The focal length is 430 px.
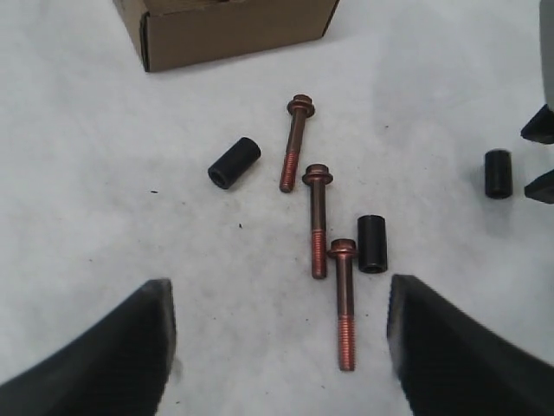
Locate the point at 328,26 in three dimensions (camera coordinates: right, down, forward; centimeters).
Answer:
(4.0, -12.7, 33.4)

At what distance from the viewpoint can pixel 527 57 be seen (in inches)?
15.90

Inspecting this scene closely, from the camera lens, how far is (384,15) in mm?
383

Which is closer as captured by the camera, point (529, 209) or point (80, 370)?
point (80, 370)

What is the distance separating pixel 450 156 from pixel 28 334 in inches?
11.66

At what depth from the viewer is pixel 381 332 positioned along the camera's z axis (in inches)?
10.04

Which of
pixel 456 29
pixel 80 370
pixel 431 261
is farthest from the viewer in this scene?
pixel 456 29

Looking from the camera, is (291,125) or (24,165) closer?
(24,165)

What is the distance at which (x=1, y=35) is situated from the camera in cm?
28.2

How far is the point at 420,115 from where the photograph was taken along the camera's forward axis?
0.340 meters

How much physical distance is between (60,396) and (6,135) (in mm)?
234

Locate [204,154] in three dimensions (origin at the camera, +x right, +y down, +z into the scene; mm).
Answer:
(-48, -23, 278)

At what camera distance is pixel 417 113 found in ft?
1.117

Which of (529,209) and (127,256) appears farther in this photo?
(529,209)

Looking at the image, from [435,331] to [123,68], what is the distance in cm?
27.1

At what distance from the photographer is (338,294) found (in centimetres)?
25.3

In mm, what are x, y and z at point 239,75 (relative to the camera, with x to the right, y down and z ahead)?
(-28, -83, 314)

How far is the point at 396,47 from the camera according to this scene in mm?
369

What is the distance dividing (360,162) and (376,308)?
0.336 ft

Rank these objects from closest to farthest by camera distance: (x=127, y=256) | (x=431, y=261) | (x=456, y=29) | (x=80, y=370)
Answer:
(x=80, y=370), (x=127, y=256), (x=431, y=261), (x=456, y=29)

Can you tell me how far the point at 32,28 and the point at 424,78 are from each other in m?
0.296

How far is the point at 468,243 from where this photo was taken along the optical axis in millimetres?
297

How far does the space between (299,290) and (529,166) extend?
0.221 metres
